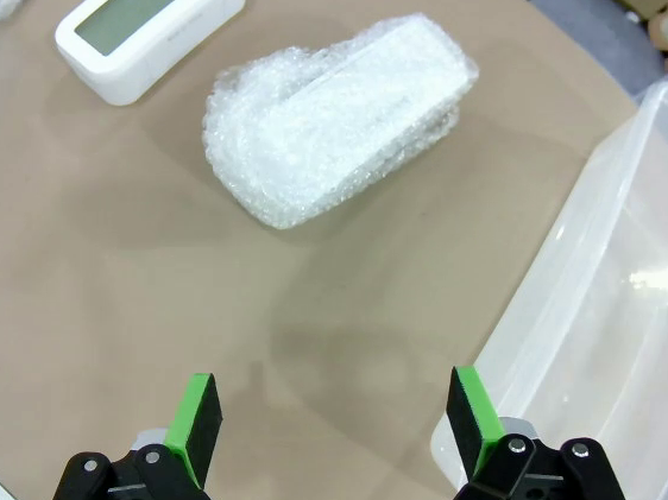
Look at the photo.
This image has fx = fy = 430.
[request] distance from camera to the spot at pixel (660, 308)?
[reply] 31.0 cm
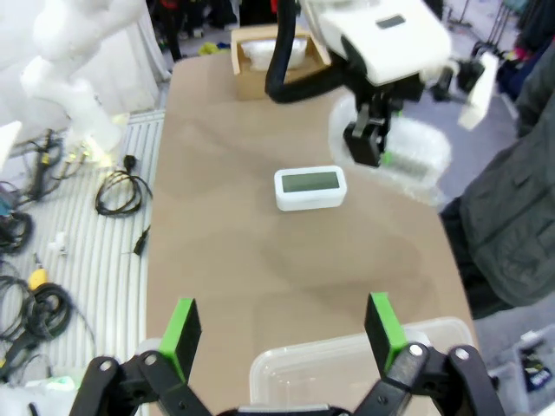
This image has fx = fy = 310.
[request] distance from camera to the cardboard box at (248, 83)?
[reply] 74.7 cm
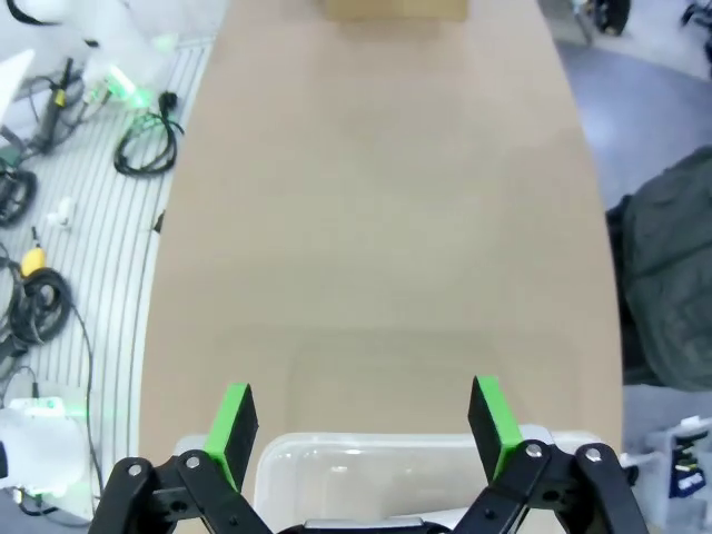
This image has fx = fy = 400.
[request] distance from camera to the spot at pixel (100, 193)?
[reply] 69.2 cm
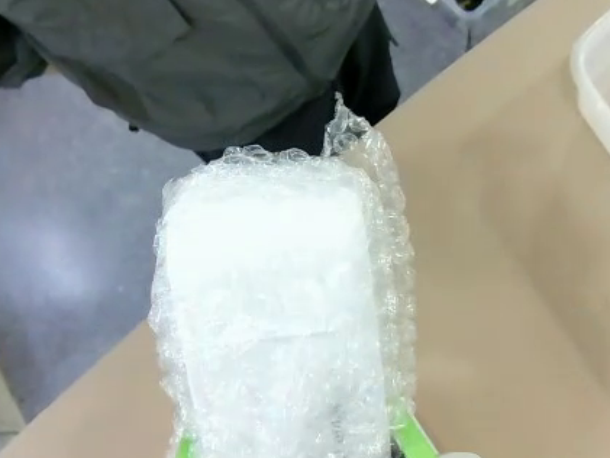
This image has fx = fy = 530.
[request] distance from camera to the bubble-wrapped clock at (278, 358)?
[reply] 11.5 cm
